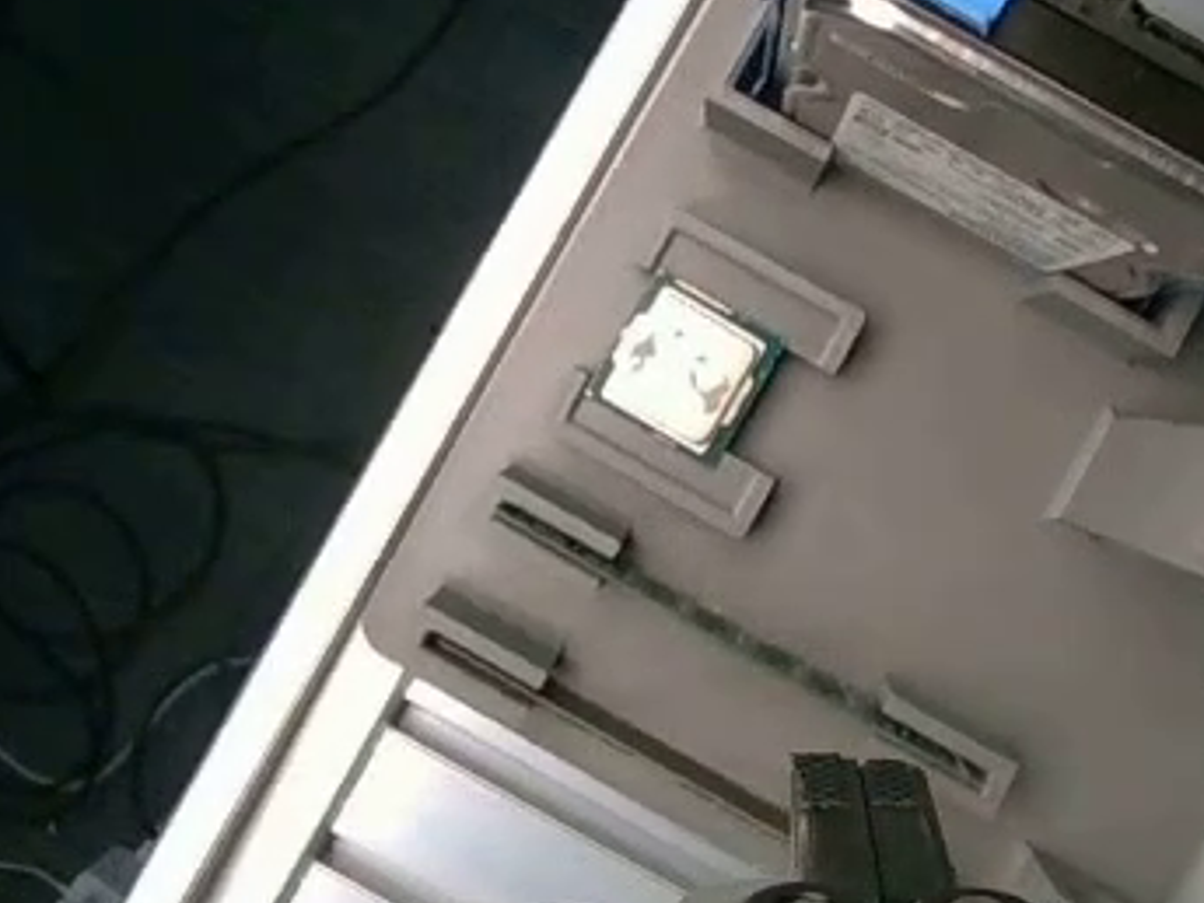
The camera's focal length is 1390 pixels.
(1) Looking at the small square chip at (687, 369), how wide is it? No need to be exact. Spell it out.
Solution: Four centimetres.
